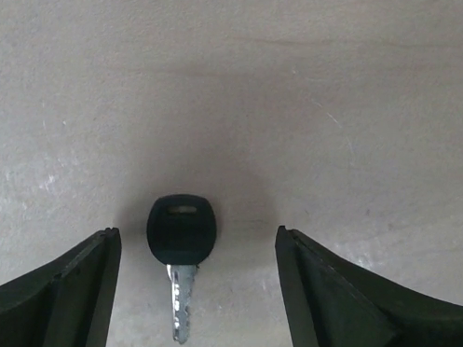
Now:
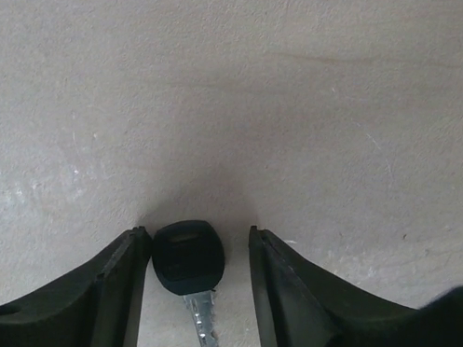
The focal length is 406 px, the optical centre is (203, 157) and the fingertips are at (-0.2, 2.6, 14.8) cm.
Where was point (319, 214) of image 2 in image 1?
[284, 192]
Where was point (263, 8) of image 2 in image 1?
out of view
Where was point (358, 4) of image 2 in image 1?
out of view
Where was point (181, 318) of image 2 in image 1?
[156, 299]
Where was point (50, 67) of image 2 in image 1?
[18, 57]
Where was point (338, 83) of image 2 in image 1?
[298, 65]
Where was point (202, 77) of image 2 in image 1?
[167, 63]
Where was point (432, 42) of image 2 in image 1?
[387, 23]
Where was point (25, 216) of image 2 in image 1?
out of view
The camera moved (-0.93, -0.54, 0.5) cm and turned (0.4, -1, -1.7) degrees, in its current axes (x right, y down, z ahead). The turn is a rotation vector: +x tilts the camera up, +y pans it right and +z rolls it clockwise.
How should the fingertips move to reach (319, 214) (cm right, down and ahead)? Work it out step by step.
Same point in image 1: (284, 192)
Lens distortion: small
Without the rotation = (284, 192) rotated by (-0.4, 1, 1.7) degrees = (290, 197)
Shift in x = 290 - 319 = -29 px
Pixels from centre = 290 - 203 = 87 px
Depth = (focal length * move right - pixels from centre * move ahead) / shift = (406 * (-0.93) - 87 * 0.5) / (-29) = (-377.58 - 43.5) / (-29) = -421.08 / (-29) = 14.5 cm
Right of the camera = (x - centre x) * depth / focal length = (319 - 203) * 14.5 / 406 = 4.1 cm
Down from the camera = (y - centre y) * depth / focal length = (214 - 157) * 14.5 / 406 = 2.0 cm
From the fingertips = (right, down, depth) - fingertips = (4.1, 2.0, 14.5) - (-0.2, 2.6, 14.8) = (4.3, -0.6, -0.3) cm
Is that point where the fingertips would close? maybe
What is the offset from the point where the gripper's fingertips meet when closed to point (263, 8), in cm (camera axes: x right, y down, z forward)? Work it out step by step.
Same point in image 1: out of view, so can't triangulate
Estimated depth ~ 13.9 cm
Right of the camera = (x - centre x) * depth / focal length = (263 - 203) * 13.9 / 406 = 2.1 cm
Down from the camera = (y - centre y) * depth / focal length = (8 - 157) * 13.9 / 406 = -5.1 cm
From the fingertips = (right, down, depth) - fingertips = (2.1, -5.1, 13.9) - (-0.2, 2.6, 14.8) = (2.3, -7.7, -0.9) cm
Is that point where the fingertips would close? no
